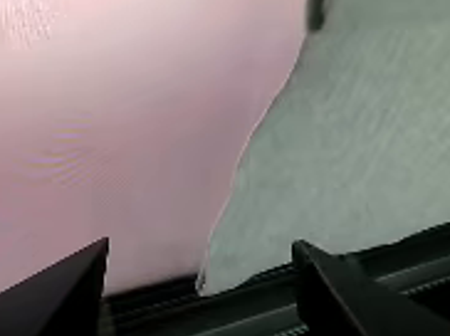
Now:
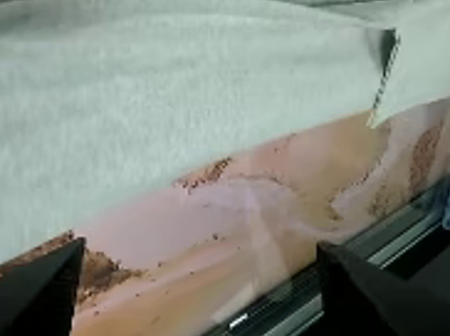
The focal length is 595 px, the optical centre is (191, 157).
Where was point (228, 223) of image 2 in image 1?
out of view
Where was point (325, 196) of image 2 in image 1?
out of view
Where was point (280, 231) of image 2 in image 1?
out of view
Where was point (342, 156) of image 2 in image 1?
out of view
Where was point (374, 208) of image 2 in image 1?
out of view
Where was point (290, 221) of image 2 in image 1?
out of view
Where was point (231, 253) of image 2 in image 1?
out of view
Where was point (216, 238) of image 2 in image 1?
out of view
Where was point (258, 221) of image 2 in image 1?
out of view
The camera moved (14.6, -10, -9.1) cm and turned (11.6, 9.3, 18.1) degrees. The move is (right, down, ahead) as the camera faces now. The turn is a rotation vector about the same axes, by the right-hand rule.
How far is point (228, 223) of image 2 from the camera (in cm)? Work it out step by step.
In image 1: out of view, so can't triangulate
Depth by eye: about 50.7 cm
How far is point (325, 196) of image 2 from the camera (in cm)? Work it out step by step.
In image 1: out of view, so can't triangulate
Depth by eye: about 62.5 cm
